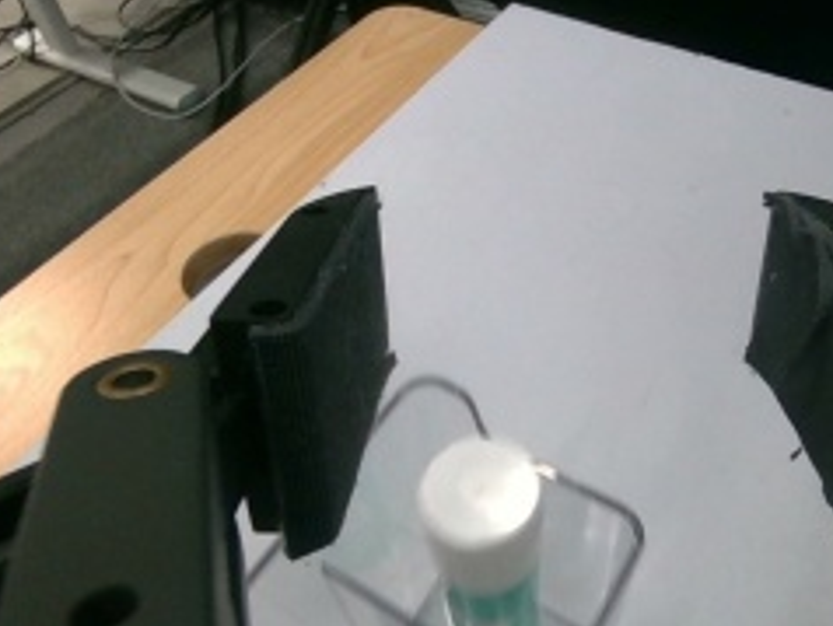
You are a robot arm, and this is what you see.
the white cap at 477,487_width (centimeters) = 2.4
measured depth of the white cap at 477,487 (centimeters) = 15.8
